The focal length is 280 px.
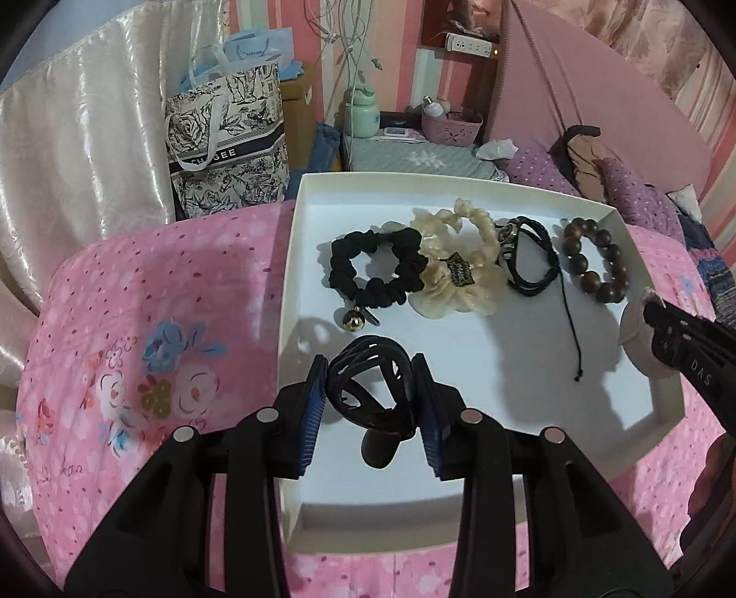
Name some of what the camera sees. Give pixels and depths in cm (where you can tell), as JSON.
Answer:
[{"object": "cream scrunchie", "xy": [460, 271], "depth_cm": 17.7}, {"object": "pink floral bedspread", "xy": [137, 346], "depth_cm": 15.0}, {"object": "brown bead bracelet", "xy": [590, 259]}, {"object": "printed tote bag", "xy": [225, 143], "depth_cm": 42.6}, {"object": "white tray", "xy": [293, 257], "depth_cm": 16.9}, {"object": "black cord bracelet", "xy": [528, 257]}]

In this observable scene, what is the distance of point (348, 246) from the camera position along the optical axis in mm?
182

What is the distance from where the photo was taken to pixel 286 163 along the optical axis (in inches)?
22.51

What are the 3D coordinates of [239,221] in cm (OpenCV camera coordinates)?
(-10.3, -5.8, 20.7)

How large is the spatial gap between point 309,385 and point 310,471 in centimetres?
8.3

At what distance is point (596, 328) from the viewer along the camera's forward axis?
0.181 meters

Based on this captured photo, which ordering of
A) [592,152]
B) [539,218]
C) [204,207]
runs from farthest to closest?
[592,152] → [204,207] → [539,218]

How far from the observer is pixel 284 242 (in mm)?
201

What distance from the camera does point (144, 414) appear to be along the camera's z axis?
0.127 m

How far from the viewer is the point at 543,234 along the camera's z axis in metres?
0.205

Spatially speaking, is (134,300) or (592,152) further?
(592,152)

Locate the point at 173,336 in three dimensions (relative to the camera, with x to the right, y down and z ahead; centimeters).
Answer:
(-12.5, 2.7, 15.0)

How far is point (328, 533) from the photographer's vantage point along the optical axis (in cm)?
11.4

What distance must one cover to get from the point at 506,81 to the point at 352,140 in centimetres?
51.6

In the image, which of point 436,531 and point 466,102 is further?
point 466,102

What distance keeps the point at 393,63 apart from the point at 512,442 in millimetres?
949

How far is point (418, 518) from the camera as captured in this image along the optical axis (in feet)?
0.394

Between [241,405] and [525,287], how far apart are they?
208 mm
